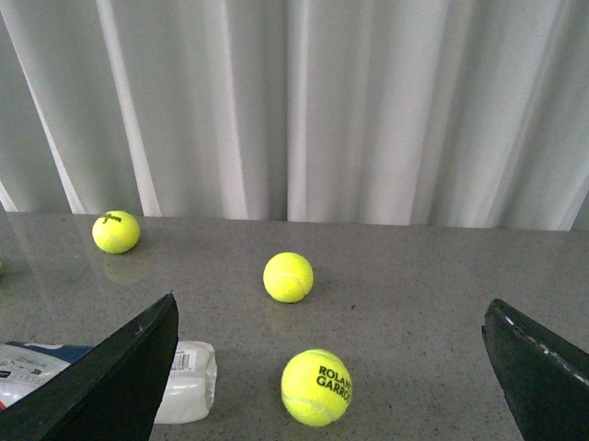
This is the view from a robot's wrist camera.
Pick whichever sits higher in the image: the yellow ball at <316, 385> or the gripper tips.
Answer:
the gripper tips
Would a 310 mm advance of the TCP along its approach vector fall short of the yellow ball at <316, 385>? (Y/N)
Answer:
N
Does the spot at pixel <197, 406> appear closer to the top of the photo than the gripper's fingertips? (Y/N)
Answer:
N
